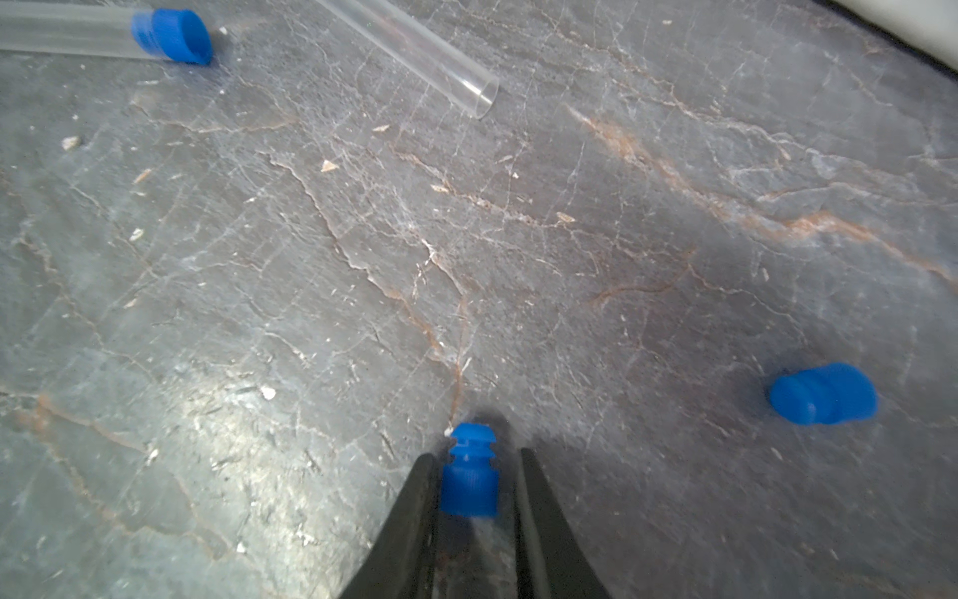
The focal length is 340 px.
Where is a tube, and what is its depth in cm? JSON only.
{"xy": [450, 71], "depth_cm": 13.7}
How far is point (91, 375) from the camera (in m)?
0.104
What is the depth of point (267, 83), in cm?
13.3
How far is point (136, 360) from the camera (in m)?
0.105
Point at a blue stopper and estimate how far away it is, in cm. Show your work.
Pixel: (470, 479)
Edges: (443, 468), (497, 471)
Apparent size = √((497 − 443)² + (471 − 468)²) = 54 px
Actual size ≈ 1.5 cm
Depth = focal length × actual size / apparent size = 340 × 1.5 / 54 = 9.4 cm
